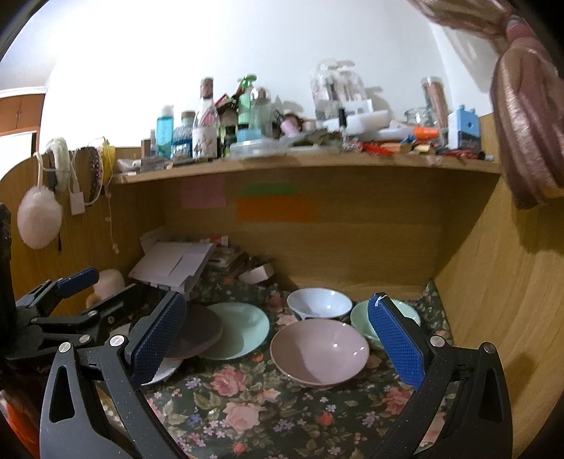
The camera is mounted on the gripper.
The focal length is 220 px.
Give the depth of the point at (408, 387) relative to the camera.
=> 9.2 in.
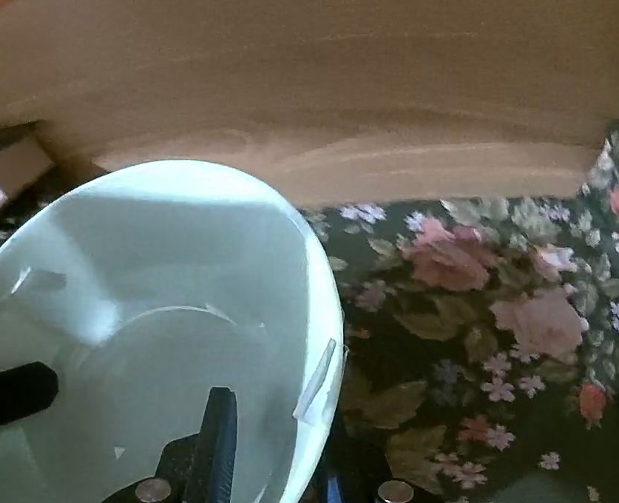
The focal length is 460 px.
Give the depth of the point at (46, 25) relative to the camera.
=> 9.6 in.
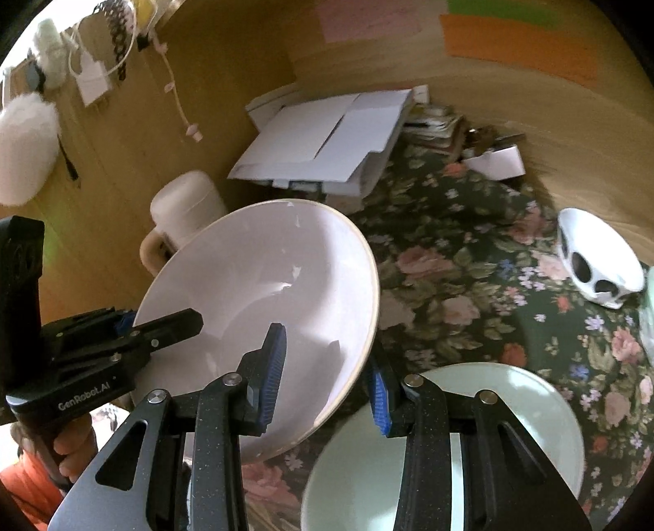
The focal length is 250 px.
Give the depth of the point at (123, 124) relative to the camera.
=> 7.3 in.
